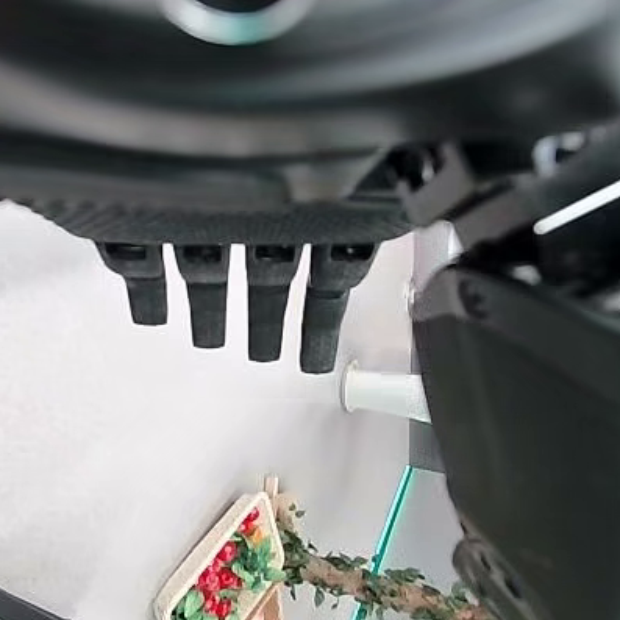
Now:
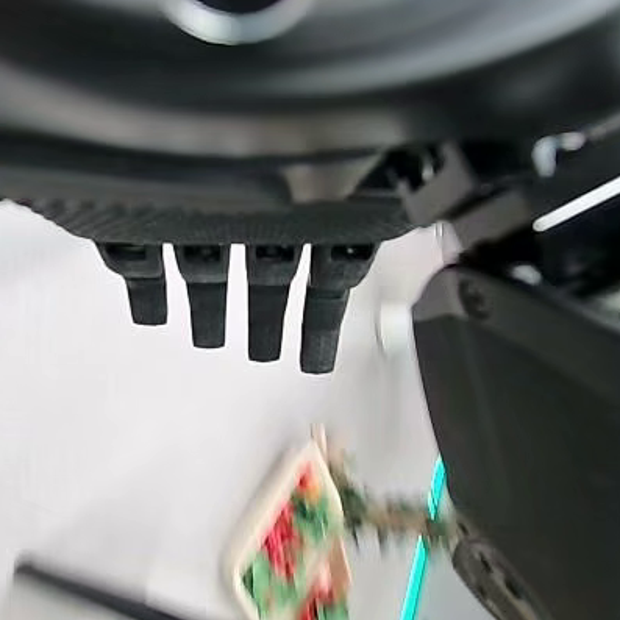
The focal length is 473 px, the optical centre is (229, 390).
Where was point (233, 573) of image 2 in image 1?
[165, 610]
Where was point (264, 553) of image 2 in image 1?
[199, 593]
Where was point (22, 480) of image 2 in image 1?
out of view
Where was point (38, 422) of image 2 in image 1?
out of view
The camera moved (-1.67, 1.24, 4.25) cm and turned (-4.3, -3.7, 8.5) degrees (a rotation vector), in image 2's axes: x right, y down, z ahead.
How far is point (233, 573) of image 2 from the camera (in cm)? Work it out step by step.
Match in image 1: (165, 610)
Lens distortion: small
With the camera's turn undone = (165, 610) rotated by (4.3, 3.7, -8.5) degrees = (227, 572)
Shift in x = 227 - 233 = -6 px, too small to triangulate
Estimated depth: about 113.4 cm
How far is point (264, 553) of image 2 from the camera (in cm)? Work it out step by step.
Match in image 1: (199, 593)
Lens distortion: small
With the camera's turn undone = (199, 593) rotated by (4.3, 3.7, -8.5) degrees = (257, 552)
Shift in x = 257 - 264 = -7 px, too small to triangulate
Estimated depth: about 121.8 cm
